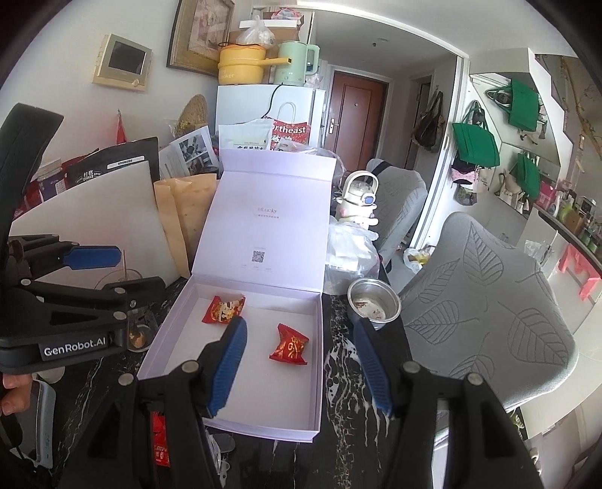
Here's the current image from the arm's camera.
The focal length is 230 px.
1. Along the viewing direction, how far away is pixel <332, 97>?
121.2 inches
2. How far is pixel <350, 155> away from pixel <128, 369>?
161.6 inches
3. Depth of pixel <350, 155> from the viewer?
143.9 inches
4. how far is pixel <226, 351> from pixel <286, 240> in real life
12.3 inches
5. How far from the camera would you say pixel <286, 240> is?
15.3 inches
